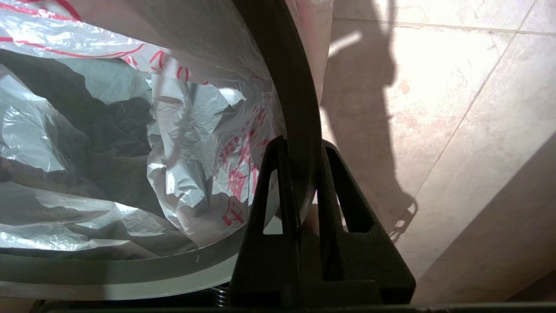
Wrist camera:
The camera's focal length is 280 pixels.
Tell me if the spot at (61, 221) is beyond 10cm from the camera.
yes
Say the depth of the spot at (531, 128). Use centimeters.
I'd estimate 46.6cm.
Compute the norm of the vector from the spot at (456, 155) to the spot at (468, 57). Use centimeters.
Roughly 19.8cm.
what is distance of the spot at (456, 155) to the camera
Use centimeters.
Around 50.8cm.
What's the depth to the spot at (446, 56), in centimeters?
Somewhere near 37.6cm.
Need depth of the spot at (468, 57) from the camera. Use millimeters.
Estimated at 378mm.
